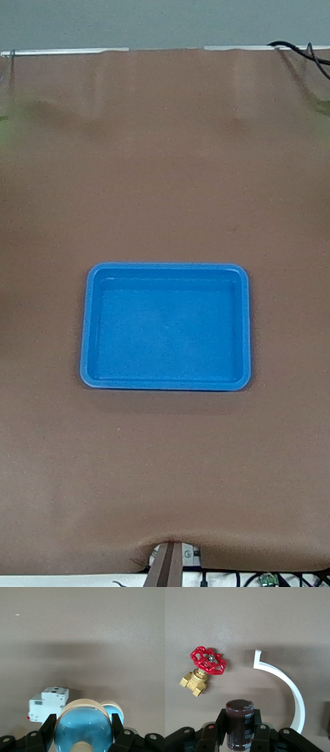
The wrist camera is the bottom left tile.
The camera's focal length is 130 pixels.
The bell seen at x=83, y=727 to point x=9, y=624, how far in centimeters? -> 25
Say the depth of the bell seen at x=83, y=727. Report lengths in centimeters. -> 12
Depth to point x=134, y=686, please. Report lengths in centimeters. -> 26
Camera-to-point x=9, y=624 range in centimeters? -> 27
